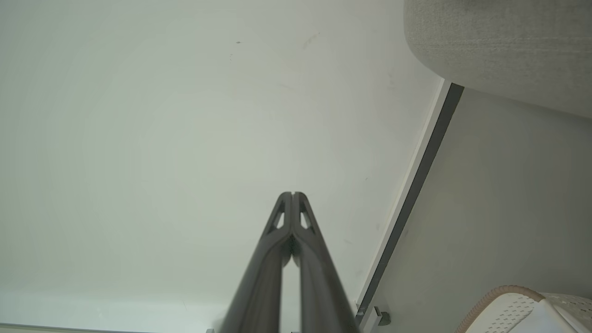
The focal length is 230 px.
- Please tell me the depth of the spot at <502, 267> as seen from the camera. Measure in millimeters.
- About 473 mm from the camera.
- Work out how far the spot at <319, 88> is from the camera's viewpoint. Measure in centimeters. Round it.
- Estimated at 57 cm.
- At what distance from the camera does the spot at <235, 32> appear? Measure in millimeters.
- Around 500 mm.
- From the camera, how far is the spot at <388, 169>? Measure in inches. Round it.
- Around 28 in.
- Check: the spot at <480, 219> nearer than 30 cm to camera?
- No.
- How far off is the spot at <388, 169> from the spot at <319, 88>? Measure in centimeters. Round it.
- About 33 cm.
